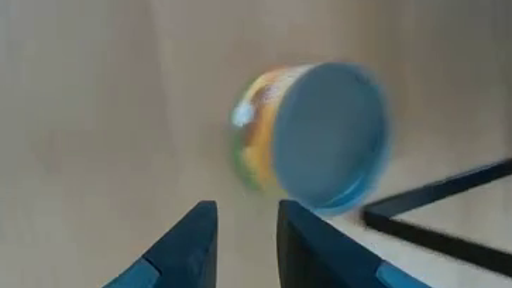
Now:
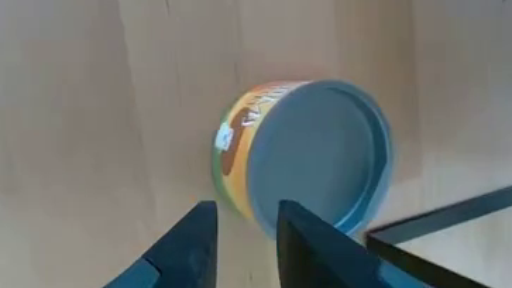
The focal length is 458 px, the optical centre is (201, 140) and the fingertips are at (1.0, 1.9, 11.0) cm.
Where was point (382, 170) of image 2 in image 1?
[382, 145]
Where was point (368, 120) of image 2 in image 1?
[372, 98]
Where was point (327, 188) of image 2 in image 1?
[338, 159]
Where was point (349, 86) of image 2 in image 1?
[354, 68]
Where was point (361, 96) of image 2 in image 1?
[365, 76]
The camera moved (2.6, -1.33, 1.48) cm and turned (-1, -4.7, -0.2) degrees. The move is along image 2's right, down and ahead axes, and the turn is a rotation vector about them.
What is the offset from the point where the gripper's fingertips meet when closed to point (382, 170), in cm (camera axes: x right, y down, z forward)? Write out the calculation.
In image 1: (382, 145)
Lens distortion: small
Corrected for the turn = (382, 145) rotated by (1, 4.7, 0.2) degrees = (427, 138)
Disparity in x = 427 - 382 = 45 px
Pixels from centre = 427 - 201 = 226 px
Depth = (focal length × move right - pixels from centre × move ahead) / disparity = (458 × 2.6 - 226 × 1.48) / 45 = (1190.8 - 334.48) / 45 = 856.32 / 45 = 19.0 cm
Right of the camera = (x - centre x) × depth / focal length = (382 - 201) × 19.0 / 458 = 7.5 cm
Down from the camera = (y - centre y) × depth / focal length = (170 - 140) × 19.0 / 458 = 1.2 cm
Offset = (right, down, depth) - fingertips = (7.5, 1.2, 19.0) - (1.0, 1.9, 11.0) = (6.5, -0.7, 8.0) cm
Between the fingers? no
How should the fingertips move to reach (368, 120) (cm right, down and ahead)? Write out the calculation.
In image 1: (372, 98)
Lens distortion: small
Corrected for the turn = (372, 98) rotated by (1, 4.7, 0.2) degrees = (417, 89)
Disparity in x = 417 - 368 = 49 px
Pixels from centre = 417 - 201 = 216 px
Depth = (focal length × move right - pixels from centre × move ahead) / disparity = (458 × 2.6 - 216 × 1.48) / 49 = (1190.8 - 319.68) / 49 = 871.12 / 49 = 17.8 cm
Right of the camera = (x - centre x) × depth / focal length = (368 - 201) × 17.8 / 458 = 6.5 cm
Down from the camera = (y - centre y) × depth / focal length = (120 - 140) × 17.8 / 458 = -0.8 cm
Offset = (right, down, depth) - fingertips = (6.5, -0.8, 17.8) - (1.0, 1.9, 11.0) = (5.5, -2.7, 6.8) cm
Between the fingers? no
